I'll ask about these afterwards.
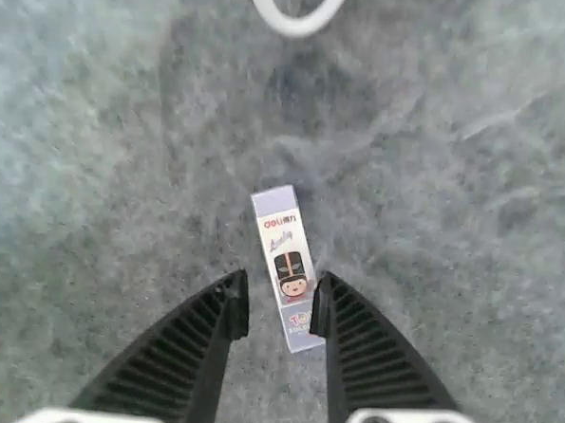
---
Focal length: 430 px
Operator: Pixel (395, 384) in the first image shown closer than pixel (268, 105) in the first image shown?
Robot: yes
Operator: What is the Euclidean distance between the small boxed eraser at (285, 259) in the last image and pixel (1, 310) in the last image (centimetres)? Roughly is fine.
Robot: 12 cm
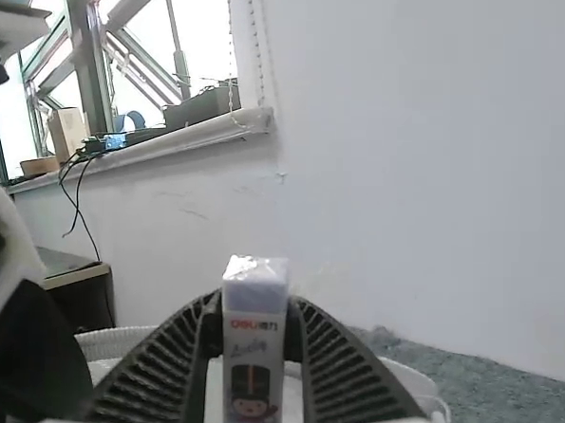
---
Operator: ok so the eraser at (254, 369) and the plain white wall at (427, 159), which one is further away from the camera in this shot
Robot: the plain white wall
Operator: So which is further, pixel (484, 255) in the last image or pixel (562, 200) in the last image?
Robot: pixel (484, 255) in the last image
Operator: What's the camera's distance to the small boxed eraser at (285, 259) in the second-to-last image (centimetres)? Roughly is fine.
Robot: 16 cm
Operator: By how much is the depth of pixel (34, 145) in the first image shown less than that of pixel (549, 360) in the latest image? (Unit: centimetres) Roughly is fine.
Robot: 16 cm
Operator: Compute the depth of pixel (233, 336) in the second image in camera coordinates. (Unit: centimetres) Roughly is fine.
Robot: 12 cm
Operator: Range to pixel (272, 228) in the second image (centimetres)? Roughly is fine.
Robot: 55 cm
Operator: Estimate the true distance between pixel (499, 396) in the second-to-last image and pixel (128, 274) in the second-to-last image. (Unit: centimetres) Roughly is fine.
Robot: 15 cm
